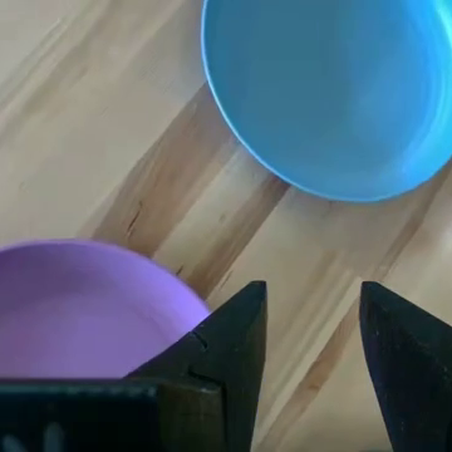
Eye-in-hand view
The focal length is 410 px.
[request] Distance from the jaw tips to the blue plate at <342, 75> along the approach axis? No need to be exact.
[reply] 22 cm
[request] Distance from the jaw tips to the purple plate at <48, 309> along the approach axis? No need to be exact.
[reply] 11 cm
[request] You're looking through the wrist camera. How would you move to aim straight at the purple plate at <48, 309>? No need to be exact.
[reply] 15 cm left; 7 cm down
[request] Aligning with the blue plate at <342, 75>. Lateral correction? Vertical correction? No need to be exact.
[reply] 3 cm right; 6 cm up
